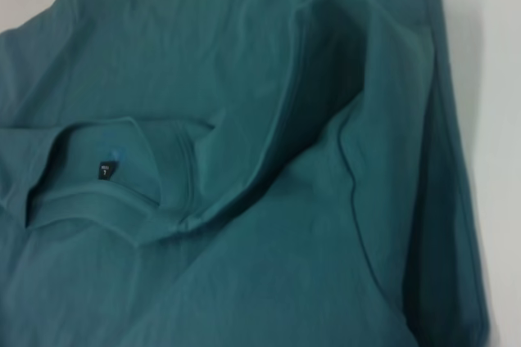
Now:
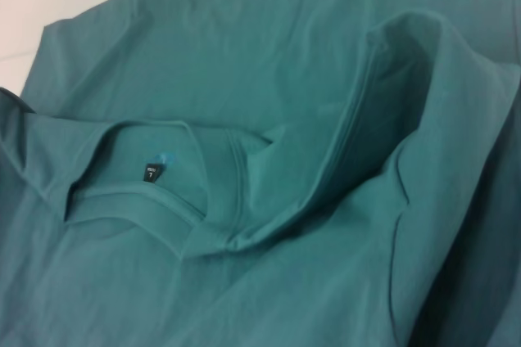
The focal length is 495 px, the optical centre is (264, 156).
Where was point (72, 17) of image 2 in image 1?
[17, 27]
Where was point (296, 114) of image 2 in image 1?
[235, 99]
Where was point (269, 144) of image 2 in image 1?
[212, 129]
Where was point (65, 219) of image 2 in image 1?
[27, 225]
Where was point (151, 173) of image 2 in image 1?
[105, 170]
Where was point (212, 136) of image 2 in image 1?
[160, 128]
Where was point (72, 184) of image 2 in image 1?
[30, 190]
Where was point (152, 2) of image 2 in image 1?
[94, 5]
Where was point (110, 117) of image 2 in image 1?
[62, 121]
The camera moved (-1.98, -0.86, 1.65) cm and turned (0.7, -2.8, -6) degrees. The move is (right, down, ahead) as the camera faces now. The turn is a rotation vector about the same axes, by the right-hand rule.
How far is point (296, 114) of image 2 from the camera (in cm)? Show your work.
In image 1: (235, 99)
Lens distortion: small
With the camera's turn undone = (235, 99) rotated by (-0.7, 2.8, 6) degrees = (265, 104)
Parallax in x = 265 - 296 = -31 px
Pixels from centre = 265 - 264 = 1 px
Depth = (focal length * move right - pixels from centre * move ahead) / parallax = (495 * (-1.98) - 1 * 1.65) / (-31) = (-980.1 - 1.65) / (-31) = -981.75 / (-31) = 31.7 cm
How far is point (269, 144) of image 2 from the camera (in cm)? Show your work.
In image 1: (212, 129)
Lens distortion: small
With the camera's turn undone = (212, 129) rotated by (-0.7, 2.8, 6) degrees = (239, 131)
Parallax in x = 239 - 269 = -30 px
Pixels from centre = 239 - 264 = -25 px
Depth = (focal length * move right - pixels from centre * move ahead) / parallax = (495 * (-1.98) - (-25) * 1.65) / (-30) = (-980.1 - (-41.25)) / (-30) = -938.85 / (-30) = 31.3 cm
